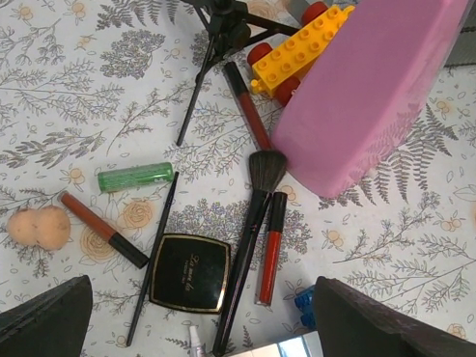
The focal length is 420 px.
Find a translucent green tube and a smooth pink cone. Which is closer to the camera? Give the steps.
Translucent green tube: pixel (135, 177), depth ~ 38.0 cm
Smooth pink cone: pixel (364, 86), depth ~ 27.4 cm
Comparison: 27.4 < 38.0
Closer to the camera: smooth pink cone
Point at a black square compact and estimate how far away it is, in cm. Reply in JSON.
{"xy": [187, 272], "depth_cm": 35.5}
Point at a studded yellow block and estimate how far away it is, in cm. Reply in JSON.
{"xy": [296, 48], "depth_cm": 39.0}
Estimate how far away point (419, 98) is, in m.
0.290
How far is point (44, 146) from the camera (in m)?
0.408
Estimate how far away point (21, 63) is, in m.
0.431
